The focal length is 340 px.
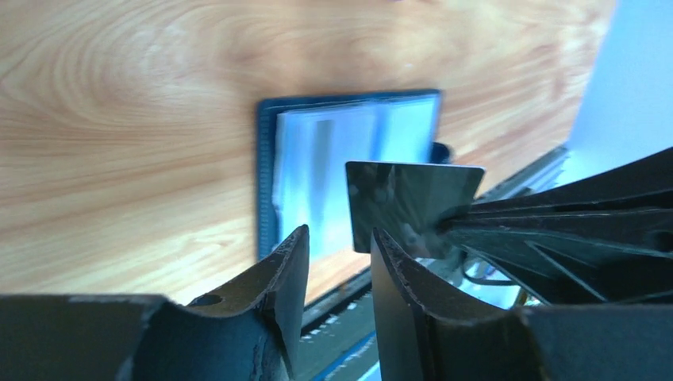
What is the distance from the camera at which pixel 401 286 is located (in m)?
0.084

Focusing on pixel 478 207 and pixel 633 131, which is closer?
pixel 478 207

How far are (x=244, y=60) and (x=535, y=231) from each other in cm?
14.5

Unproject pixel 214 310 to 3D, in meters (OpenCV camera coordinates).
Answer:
(-0.024, 0.022, 0.063)

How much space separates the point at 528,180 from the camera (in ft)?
1.803

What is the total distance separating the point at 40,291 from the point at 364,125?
0.547 ft

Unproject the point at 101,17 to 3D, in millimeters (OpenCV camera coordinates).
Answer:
(-79, -58, 111)

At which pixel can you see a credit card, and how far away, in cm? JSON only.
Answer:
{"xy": [413, 198], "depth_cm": 15.5}

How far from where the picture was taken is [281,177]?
0.179 m

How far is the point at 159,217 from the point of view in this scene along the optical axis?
150mm

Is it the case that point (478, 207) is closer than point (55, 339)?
No

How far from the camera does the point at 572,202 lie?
14.4cm

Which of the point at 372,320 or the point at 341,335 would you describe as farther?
the point at 372,320

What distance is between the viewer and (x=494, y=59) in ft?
1.017

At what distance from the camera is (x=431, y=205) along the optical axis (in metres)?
0.157

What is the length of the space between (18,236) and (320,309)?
20.1 centimetres

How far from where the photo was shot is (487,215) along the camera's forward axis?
15.5 cm

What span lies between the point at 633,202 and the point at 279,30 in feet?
0.545
